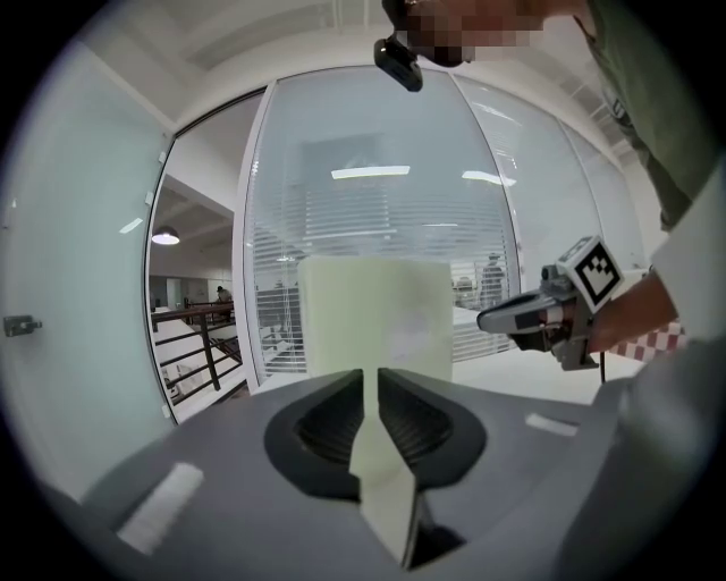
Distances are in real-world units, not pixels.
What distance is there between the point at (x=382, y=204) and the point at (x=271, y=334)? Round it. 24 inches
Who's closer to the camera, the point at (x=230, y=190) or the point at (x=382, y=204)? the point at (x=382, y=204)
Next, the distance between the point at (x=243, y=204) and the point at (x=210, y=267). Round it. 274 inches
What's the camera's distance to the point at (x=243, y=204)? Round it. 21 inches
